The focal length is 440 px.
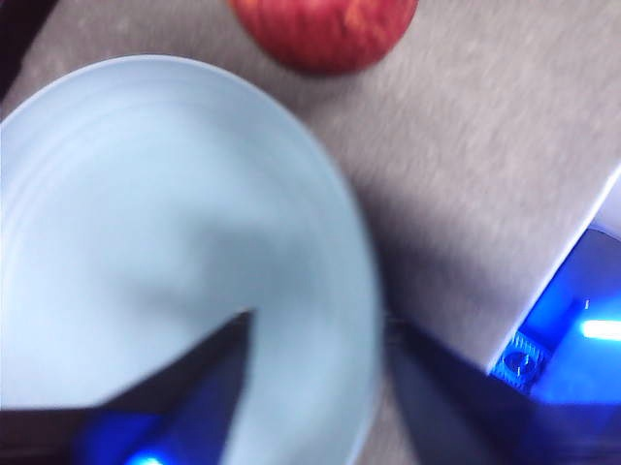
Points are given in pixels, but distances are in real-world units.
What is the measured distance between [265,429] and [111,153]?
0.142 metres

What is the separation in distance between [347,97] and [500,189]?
0.073m

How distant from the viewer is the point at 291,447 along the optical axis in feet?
0.571

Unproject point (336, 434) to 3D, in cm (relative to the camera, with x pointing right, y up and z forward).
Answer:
(0.7, -7.7, 16.8)

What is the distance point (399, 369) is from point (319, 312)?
67mm

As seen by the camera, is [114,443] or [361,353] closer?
[114,443]

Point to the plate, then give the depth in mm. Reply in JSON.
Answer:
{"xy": [165, 242], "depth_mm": 196}

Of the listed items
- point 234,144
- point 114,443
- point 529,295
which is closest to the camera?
point 114,443

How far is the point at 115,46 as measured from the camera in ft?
0.721

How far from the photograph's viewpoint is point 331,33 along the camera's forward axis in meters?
0.162

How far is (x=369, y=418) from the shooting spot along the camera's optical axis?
0.558 feet

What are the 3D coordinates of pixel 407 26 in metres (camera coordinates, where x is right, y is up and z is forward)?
(0.036, 0.083, 0.177)

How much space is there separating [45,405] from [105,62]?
0.158 m

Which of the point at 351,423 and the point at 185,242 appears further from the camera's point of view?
the point at 185,242

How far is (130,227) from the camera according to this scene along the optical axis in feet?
0.660

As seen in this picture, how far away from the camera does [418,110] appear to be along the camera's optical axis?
0.181m

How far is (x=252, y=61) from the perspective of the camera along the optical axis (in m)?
0.200

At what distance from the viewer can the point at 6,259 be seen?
213 millimetres
